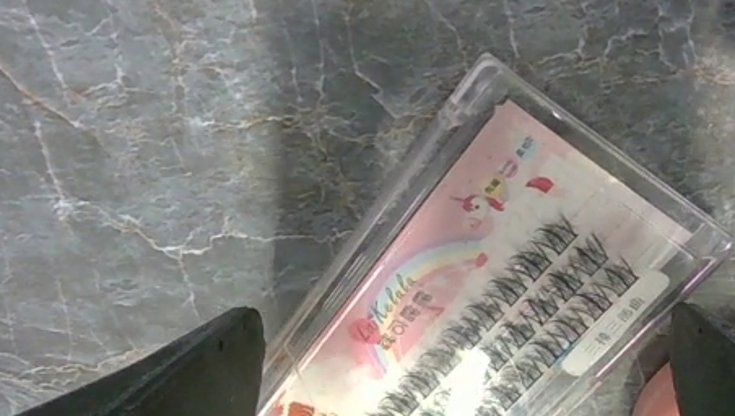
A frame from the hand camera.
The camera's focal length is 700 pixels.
Input: Guess how far the spot at pixel column 165, row 80 is from the lens. Report lengths in m.
Output: 0.15 m.
Input: Checking: how far is the spot at pixel column 547, row 182 from my camera right now (m)?
Output: 0.14 m.
Input: Report the depth difference of the spot at pixel column 80, row 47 with respect to the spot at pixel column 165, row 374. Report lengths in m.
Output: 0.04 m.
Input: Is the spot at pixel column 234, row 397 nearer to the camera than the spot at pixel column 8, row 267, or the other way round?
Output: The spot at pixel column 234, row 397.
Input: Estimate the distance between the camera and the spot at pixel column 59, row 166. Report lengths in m.
Output: 0.16 m.
